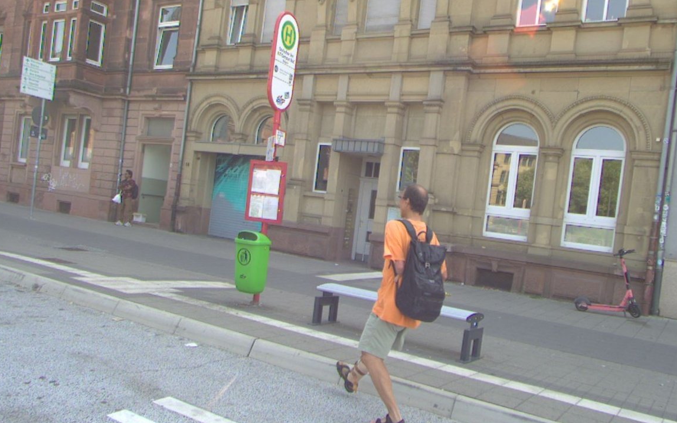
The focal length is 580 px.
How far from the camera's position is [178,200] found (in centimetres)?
1856

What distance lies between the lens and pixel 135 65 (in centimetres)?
2021

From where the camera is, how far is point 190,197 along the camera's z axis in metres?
18.5

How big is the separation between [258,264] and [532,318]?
4714 millimetres

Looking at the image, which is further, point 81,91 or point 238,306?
point 81,91

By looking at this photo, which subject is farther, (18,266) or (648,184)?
(648,184)

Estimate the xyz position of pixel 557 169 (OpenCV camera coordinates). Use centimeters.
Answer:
(472, -88, 1244)

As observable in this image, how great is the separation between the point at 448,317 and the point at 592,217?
9751 millimetres

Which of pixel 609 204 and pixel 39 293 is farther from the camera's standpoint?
pixel 609 204

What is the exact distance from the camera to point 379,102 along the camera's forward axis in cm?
1462

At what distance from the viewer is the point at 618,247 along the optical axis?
38.6 ft

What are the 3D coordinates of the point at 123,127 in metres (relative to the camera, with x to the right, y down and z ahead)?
(-7.32, -2.75, 20.19)

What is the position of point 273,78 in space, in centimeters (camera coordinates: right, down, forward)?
(-79, -156, 716)

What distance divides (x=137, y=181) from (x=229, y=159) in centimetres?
357

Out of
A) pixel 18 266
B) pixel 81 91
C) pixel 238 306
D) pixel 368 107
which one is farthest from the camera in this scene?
pixel 81 91

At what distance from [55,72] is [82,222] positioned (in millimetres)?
4442

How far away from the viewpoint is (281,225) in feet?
23.7

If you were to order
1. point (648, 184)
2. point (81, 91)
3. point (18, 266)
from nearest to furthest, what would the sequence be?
point (18, 266), point (648, 184), point (81, 91)

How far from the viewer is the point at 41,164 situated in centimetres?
2251

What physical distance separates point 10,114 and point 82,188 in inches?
250

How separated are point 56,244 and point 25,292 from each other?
6.07 meters

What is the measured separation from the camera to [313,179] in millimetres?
15778

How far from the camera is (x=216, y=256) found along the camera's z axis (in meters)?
13.3
